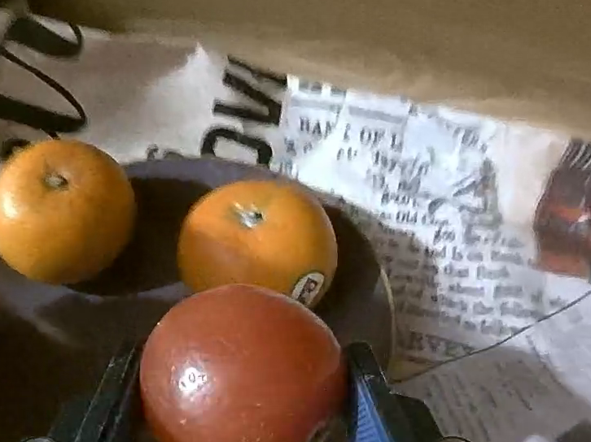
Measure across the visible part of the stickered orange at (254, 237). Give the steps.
Physical span ≈ 6.1 cm
Opposite edges: (181, 227), (337, 250)
Span in pixels = √((337 − 181)² + (250 − 227)²) = 158 px
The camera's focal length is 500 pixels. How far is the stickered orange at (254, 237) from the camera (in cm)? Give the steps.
Distance = focal length × physical span ÷ span in pixels = 500 × 6.1 ÷ 158 = 19.3 cm
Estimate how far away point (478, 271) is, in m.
0.230
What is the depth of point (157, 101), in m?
0.278
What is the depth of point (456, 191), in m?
0.268
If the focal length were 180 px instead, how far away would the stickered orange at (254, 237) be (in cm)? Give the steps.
Distance = focal length × physical span ÷ span in pixels = 180 × 6.1 ÷ 158 = 6.9 cm
